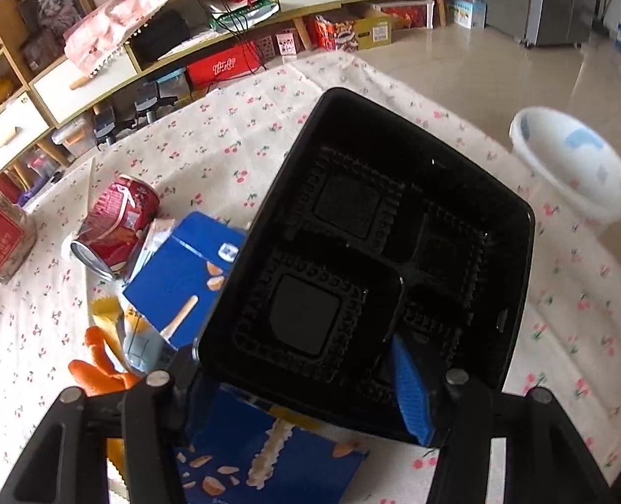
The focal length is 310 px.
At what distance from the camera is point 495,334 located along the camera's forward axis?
0.361 ft

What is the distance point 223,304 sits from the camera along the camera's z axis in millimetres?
84

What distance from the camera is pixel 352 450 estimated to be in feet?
0.42

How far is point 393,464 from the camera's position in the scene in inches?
5.44

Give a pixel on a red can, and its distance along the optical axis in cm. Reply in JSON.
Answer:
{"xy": [116, 230], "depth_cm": 22.2}

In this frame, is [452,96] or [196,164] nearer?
[196,164]

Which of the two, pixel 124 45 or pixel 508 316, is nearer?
pixel 508 316

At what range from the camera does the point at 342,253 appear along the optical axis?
0.337 ft

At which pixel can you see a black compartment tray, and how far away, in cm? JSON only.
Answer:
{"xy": [368, 251], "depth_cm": 10.6}

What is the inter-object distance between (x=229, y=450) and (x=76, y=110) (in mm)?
1197

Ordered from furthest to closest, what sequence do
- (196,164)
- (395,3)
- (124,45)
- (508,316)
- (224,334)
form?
(395,3), (124,45), (196,164), (508,316), (224,334)

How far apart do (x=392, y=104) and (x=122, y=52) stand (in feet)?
3.17

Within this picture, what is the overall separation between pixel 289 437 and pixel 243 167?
227 millimetres

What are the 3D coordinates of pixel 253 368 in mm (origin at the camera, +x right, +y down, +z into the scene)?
(-17, 35, 88)

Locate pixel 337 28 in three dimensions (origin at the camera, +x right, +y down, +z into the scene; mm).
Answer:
(102, -825, 930)

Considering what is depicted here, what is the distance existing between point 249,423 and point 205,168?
0.24m

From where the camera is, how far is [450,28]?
1.14 m

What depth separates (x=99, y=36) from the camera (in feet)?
2.09

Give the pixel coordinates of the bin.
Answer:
(570,164)

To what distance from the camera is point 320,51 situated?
3.476 ft

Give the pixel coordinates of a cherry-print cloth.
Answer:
[570, 326]
